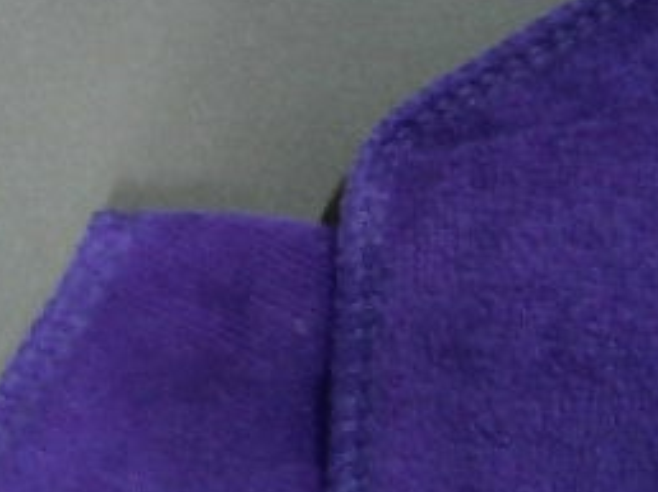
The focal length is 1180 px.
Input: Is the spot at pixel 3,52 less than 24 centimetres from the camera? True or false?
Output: True.
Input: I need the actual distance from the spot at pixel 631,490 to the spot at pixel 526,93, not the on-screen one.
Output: 5.6 centimetres.
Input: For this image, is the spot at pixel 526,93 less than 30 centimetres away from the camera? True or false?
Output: True.
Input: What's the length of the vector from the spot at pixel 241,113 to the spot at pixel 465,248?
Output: 3.6 centimetres.
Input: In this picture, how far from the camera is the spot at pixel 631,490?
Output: 15.7 centimetres.
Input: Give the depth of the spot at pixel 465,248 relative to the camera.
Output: 15.7 centimetres.
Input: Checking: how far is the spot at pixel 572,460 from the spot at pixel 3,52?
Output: 9.3 centimetres.
